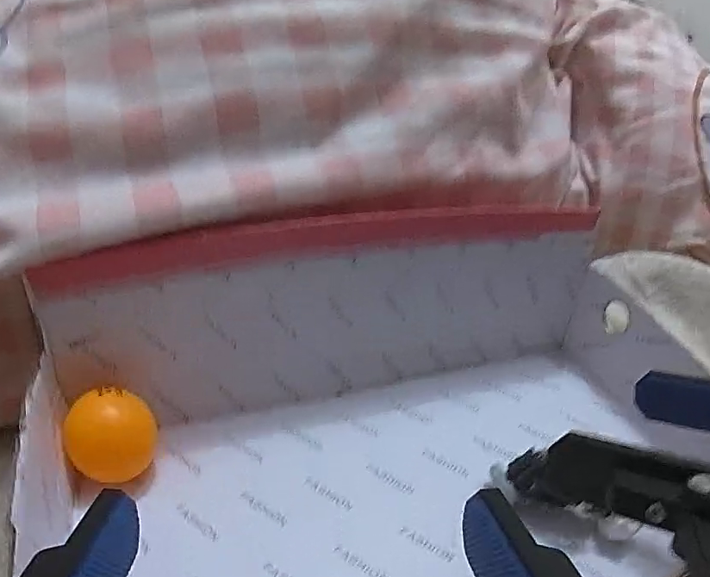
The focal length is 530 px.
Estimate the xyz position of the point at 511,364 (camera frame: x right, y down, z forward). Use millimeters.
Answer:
(88, 41, 286)

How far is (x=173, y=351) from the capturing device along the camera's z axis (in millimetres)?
211

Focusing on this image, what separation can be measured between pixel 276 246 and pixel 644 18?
1.476ft

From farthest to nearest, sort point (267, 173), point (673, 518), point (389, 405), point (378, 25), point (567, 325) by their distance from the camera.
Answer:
point (567, 325) > point (389, 405) > point (378, 25) > point (267, 173) > point (673, 518)

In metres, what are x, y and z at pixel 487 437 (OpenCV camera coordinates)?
(0.062, 0.068, 0.233)

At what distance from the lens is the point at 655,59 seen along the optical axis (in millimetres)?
389

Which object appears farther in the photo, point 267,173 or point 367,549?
point 267,173

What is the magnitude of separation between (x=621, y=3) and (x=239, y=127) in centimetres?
42.9

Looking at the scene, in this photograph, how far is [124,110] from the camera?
18.6cm

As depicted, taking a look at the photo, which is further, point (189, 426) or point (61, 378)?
point (189, 426)

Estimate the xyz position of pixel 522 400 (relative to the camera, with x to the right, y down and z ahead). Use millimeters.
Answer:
(87, 55, 259)

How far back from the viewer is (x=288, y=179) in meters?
0.205

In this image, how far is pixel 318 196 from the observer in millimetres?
210

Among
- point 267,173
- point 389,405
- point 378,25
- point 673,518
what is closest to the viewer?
point 673,518

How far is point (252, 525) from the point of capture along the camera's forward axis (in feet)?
0.598

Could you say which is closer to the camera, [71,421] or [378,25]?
[71,421]

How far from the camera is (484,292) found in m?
0.259

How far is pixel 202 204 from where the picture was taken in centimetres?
19.0

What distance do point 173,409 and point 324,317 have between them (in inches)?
3.15

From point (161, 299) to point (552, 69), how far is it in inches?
15.07

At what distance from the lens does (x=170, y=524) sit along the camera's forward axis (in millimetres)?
178

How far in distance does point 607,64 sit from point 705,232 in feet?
0.534

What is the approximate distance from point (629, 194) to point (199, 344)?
1.169ft
